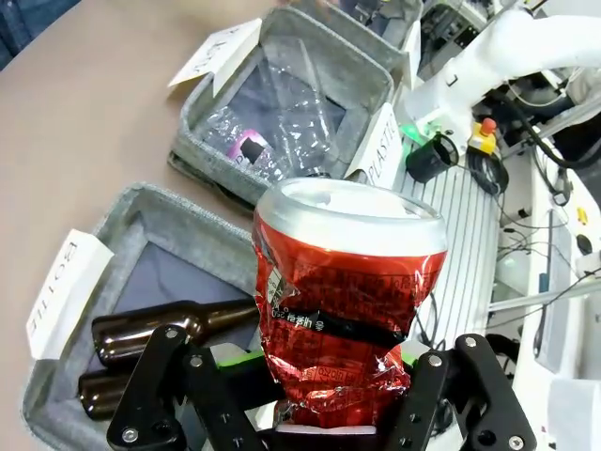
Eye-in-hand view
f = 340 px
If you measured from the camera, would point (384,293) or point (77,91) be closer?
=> point (384,293)
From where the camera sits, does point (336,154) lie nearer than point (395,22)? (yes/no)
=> yes
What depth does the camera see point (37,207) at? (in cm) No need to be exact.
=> 33
